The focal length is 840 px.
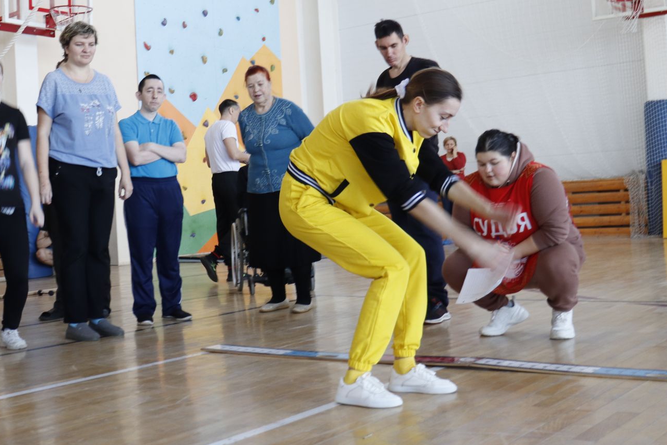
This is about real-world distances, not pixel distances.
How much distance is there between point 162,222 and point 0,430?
200 cm

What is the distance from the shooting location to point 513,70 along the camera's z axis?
1017 cm

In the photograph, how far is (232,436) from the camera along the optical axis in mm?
2276

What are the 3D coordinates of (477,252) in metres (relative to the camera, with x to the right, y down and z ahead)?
(0.39, 0.08, 2.29)

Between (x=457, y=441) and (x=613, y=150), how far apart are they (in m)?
8.23

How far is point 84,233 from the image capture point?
12.7ft

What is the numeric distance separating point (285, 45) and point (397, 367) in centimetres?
930

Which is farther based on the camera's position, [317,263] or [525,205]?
[317,263]

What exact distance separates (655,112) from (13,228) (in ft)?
24.8

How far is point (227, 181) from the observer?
243 inches

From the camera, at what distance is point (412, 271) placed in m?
2.60

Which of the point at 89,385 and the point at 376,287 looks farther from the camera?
the point at 89,385

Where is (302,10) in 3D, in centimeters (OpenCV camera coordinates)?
(-43, -299, 1172)

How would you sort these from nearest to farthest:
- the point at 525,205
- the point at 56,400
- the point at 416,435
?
1. the point at 416,435
2. the point at 56,400
3. the point at 525,205

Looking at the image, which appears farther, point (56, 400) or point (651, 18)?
point (651, 18)

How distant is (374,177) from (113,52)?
7.48m

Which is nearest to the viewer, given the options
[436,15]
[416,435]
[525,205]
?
[416,435]

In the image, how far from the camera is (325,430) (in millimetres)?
2285

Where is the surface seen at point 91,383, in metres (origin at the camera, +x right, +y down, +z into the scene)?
(-0.87, 0.58, 3.04)

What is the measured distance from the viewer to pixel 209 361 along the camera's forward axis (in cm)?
336

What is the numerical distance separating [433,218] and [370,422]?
0.59 m

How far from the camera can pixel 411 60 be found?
4034 millimetres

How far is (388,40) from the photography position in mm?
3938
